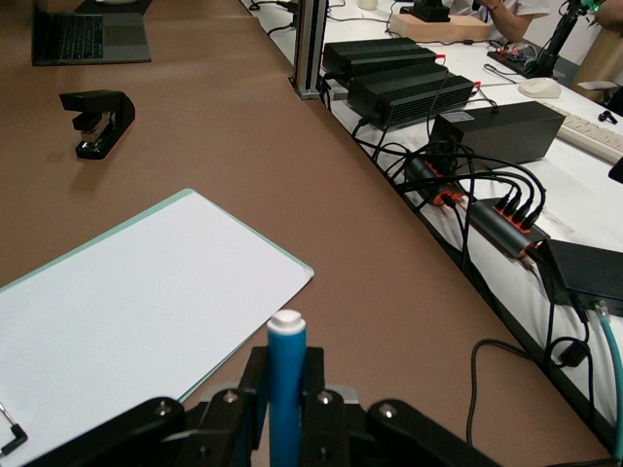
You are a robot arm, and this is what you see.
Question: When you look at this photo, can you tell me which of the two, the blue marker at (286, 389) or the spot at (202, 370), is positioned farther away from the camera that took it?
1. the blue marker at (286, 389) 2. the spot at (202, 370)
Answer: 2.

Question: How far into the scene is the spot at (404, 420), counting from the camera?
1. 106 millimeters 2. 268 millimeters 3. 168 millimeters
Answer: 1.

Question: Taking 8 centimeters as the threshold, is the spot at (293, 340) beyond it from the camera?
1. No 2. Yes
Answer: 2.

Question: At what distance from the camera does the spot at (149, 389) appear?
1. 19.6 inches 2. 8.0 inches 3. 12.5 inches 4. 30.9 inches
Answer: 3.

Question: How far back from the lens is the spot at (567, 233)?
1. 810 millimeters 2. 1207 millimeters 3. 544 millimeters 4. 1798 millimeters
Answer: 3.

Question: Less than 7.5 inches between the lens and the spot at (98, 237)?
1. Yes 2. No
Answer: 2.

